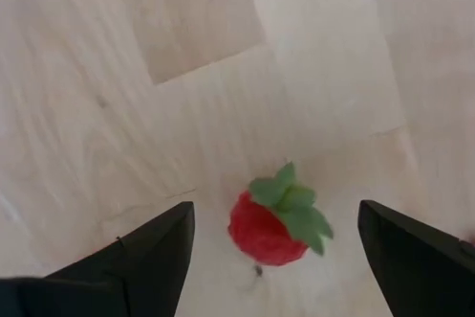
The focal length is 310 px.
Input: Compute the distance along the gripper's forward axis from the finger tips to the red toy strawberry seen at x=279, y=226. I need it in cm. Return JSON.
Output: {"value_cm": 0.8}
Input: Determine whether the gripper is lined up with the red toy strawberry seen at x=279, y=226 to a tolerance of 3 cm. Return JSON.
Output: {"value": true}
